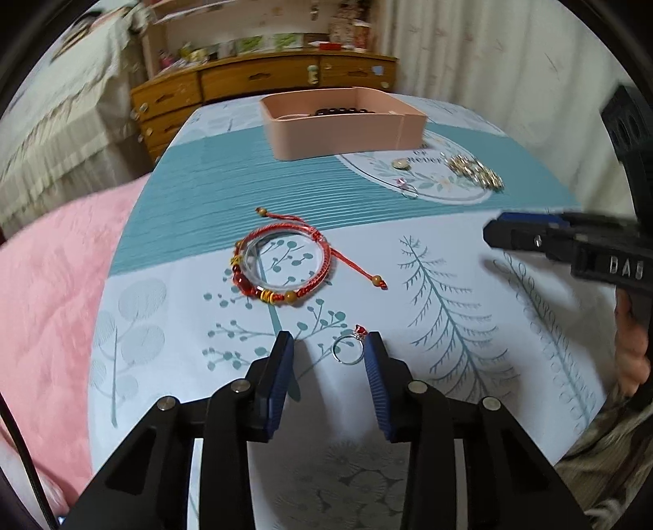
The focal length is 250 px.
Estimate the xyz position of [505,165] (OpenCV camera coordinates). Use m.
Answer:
(0.273, -0.168, 0.280)

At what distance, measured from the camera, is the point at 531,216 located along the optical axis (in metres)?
0.123

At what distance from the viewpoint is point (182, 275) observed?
0.152m

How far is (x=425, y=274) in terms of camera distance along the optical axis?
15.7 centimetres

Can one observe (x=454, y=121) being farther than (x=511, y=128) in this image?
No

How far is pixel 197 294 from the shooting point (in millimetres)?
145

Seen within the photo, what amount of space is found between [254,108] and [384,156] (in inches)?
10.73

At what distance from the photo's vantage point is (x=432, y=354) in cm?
12.6

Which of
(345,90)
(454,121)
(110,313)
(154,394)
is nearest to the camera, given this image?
(154,394)

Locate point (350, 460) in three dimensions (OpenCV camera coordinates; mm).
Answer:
(12, 87, 95)

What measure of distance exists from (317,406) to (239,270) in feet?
0.292

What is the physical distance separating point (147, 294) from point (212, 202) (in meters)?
0.098

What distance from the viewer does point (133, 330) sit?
0.126 meters

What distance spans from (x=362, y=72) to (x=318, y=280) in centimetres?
111.2

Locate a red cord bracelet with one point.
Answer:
[282, 265]

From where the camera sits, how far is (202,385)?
0.113 metres

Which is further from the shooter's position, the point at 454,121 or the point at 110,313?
the point at 454,121

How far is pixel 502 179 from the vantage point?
251 mm

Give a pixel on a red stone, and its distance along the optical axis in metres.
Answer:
[348,347], 0.129 metres
